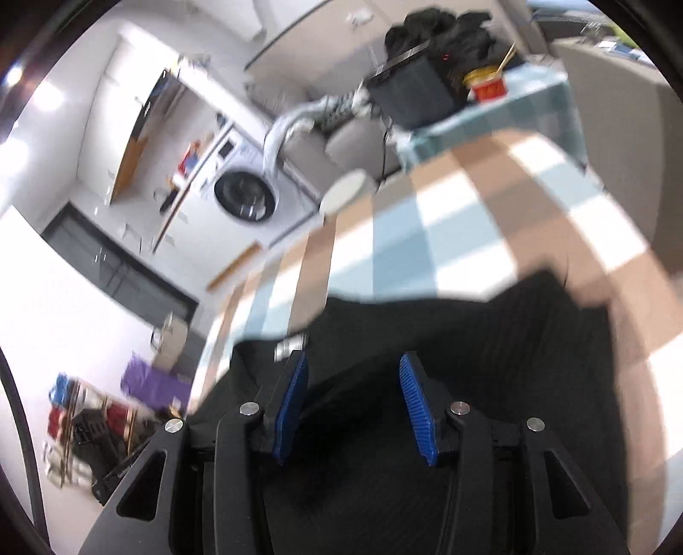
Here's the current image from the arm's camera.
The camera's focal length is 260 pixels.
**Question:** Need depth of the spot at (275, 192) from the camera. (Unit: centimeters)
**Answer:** The distance between the lens and the spot at (275, 192) is 157.2 cm.

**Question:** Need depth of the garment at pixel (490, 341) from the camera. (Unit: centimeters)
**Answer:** The distance between the lens and the garment at pixel (490, 341) is 13.7 cm.

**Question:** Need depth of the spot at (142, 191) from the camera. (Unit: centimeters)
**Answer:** The distance between the lens and the spot at (142, 191) is 208.1 cm.

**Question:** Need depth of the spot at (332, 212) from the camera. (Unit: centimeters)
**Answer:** The distance between the lens and the spot at (332, 212) is 107.4 cm.

